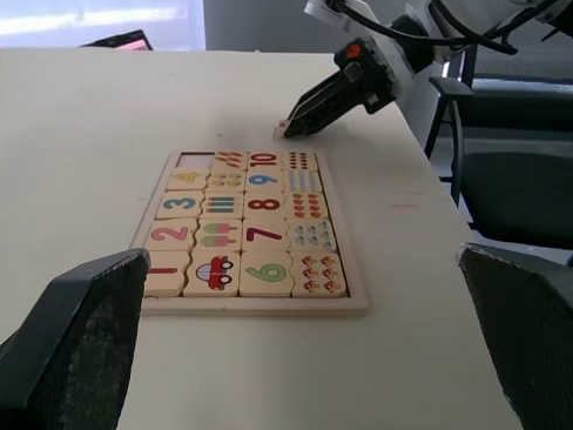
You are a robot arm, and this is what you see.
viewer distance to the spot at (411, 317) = 0.231m
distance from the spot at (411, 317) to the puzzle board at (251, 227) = 0.108m
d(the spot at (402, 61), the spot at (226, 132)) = 0.168m
